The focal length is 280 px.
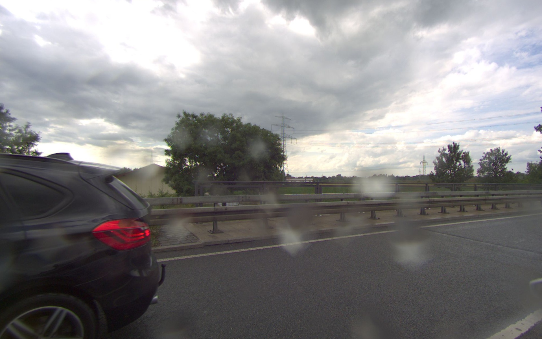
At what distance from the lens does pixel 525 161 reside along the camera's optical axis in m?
73.5

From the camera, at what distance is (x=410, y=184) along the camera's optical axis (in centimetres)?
1176

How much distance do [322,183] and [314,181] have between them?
283 millimetres

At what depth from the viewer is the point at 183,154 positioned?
30.2 meters

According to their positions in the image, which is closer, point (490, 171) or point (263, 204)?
point (263, 204)

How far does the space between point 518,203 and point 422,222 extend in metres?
9.67

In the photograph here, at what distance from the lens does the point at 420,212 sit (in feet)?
33.9

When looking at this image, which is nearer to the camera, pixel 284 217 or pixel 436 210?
pixel 284 217

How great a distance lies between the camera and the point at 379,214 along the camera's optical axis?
954cm

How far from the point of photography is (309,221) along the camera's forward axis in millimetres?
7779

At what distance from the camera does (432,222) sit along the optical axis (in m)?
8.58

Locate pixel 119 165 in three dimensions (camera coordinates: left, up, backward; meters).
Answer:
(1.25, 0.04, -2.27)

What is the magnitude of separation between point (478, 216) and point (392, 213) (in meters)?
3.36

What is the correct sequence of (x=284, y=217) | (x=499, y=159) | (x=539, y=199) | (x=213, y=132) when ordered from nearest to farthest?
(x=284, y=217) < (x=539, y=199) < (x=213, y=132) < (x=499, y=159)

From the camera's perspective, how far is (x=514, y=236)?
23.0 feet

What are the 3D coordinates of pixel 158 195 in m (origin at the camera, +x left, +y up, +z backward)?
(0.96, -0.19, -2.32)

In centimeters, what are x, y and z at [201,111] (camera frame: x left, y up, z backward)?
(762, 610, -2945)

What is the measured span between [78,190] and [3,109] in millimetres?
28454

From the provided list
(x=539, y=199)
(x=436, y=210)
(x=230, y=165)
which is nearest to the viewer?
(x=436, y=210)

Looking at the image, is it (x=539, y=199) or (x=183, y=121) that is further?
(x=183, y=121)

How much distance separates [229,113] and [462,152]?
4010 cm

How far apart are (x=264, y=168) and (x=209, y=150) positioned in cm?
553

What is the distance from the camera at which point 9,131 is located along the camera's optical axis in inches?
860
